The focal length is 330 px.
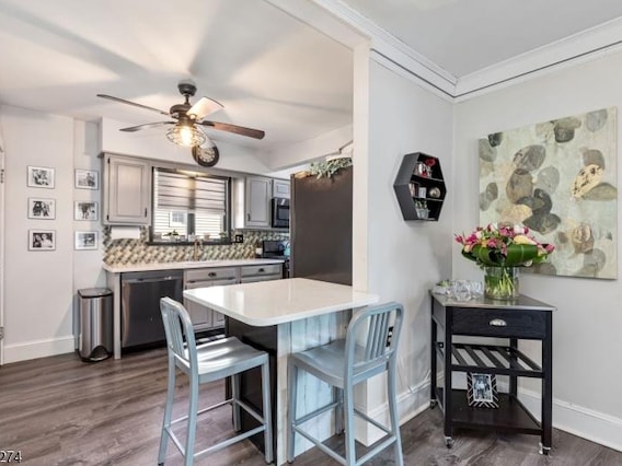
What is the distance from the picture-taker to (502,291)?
2.06 metres

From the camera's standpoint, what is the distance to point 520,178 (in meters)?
2.35

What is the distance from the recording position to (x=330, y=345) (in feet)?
6.47

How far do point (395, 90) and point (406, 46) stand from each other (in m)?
0.29

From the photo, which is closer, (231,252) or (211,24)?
(211,24)

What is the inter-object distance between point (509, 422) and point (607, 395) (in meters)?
0.62

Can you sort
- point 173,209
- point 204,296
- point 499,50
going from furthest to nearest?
point 173,209 > point 499,50 > point 204,296

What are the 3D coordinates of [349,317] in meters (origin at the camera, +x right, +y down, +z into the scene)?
(0.25, 0.55, 2.16)

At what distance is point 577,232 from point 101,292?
4192mm

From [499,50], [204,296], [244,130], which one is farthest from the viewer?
[244,130]

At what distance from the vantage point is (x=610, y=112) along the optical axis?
2.02 m

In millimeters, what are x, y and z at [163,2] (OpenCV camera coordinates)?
(-821, -1284, 1865)

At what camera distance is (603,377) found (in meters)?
2.03

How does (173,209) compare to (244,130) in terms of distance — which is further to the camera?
(173,209)

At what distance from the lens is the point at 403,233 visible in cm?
231

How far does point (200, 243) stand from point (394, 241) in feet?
10.5

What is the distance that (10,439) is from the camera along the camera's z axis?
2.07m

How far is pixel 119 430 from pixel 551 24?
3.68 meters

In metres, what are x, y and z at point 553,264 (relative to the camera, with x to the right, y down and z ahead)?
(1.62, 0.21, 2.22)

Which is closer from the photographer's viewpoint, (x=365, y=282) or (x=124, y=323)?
(x=365, y=282)

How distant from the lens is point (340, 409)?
6.99 ft

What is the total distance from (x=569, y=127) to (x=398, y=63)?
119cm

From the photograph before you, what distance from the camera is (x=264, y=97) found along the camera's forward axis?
3126 mm
